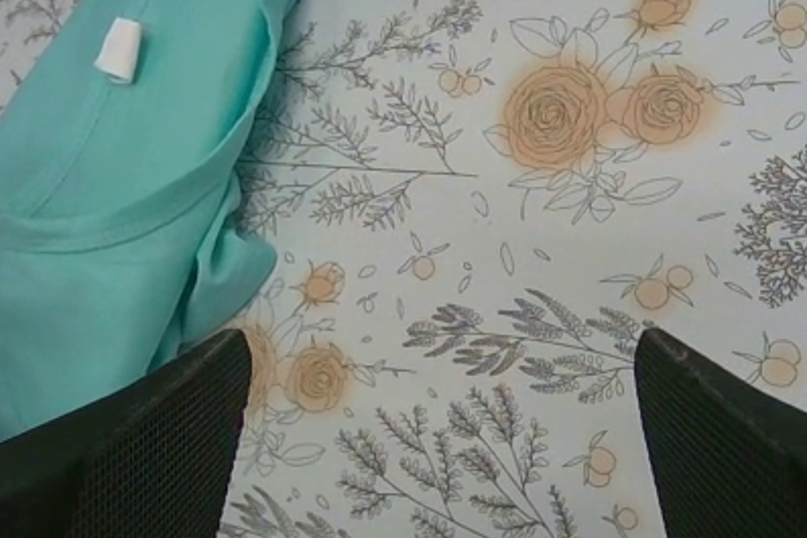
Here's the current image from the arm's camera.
Estimate the straight-line distance from the gripper tips to the teal cloth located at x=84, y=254. Give it in cm. 22.4 cm
